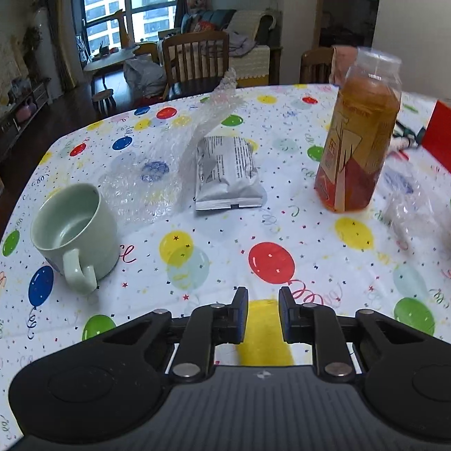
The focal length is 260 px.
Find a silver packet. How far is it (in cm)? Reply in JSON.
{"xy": [227, 173], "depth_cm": 28.3}
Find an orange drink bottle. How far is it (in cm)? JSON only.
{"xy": [361, 139], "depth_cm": 22.1}
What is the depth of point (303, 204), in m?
0.300
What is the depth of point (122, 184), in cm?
31.6
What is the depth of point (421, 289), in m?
0.229
